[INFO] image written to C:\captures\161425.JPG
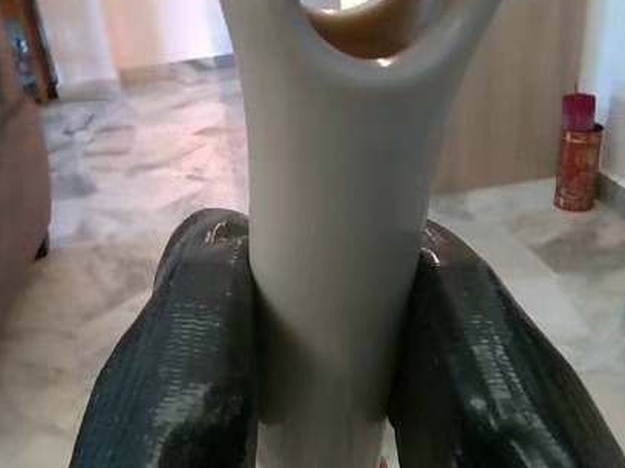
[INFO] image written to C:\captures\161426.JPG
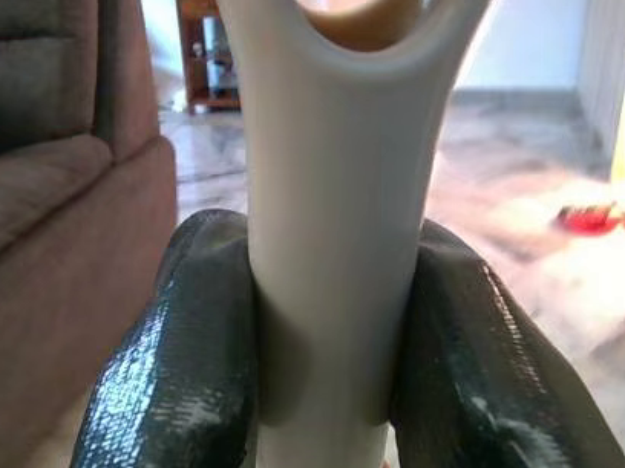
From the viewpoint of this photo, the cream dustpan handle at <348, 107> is 60 millimetres away.
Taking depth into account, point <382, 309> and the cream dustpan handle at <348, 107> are 26 millimetres apart.
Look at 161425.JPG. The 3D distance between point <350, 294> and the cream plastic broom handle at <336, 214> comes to 11 millimetres.
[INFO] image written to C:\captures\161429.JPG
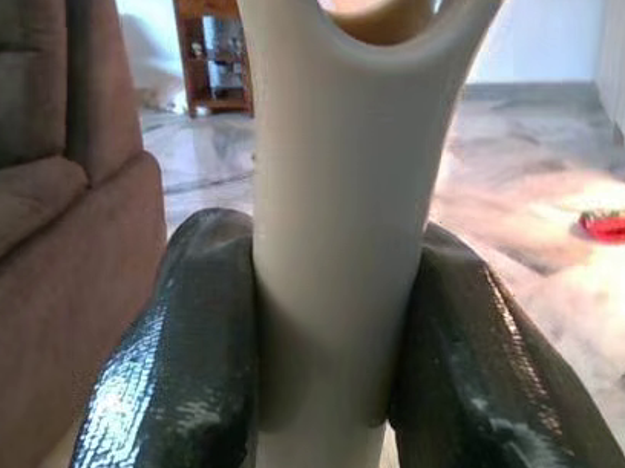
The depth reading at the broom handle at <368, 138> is 63 millimetres.
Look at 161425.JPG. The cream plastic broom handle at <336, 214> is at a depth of 67 millimetres.
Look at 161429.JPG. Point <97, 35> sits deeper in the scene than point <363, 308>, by 920 millimetres.
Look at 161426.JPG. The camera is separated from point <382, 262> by 71 millimetres.
